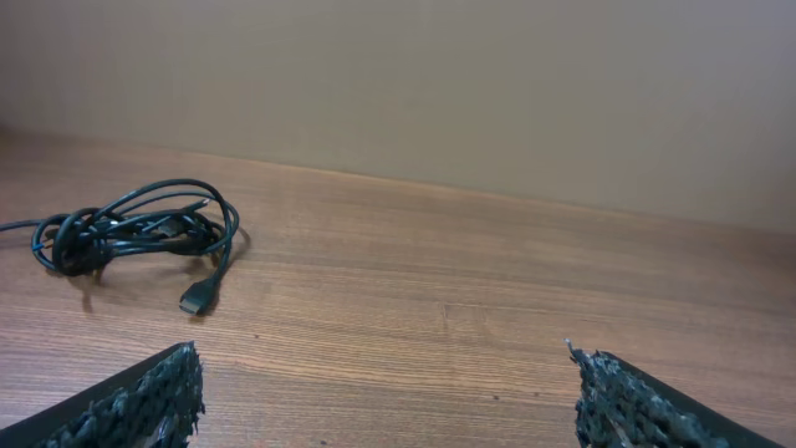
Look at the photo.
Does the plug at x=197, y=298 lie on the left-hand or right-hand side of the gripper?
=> Left
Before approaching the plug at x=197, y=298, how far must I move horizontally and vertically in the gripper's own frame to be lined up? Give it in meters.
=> 0.165 m to the left and 0.125 m down
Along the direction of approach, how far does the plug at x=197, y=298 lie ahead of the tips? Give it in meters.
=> 0.197 m
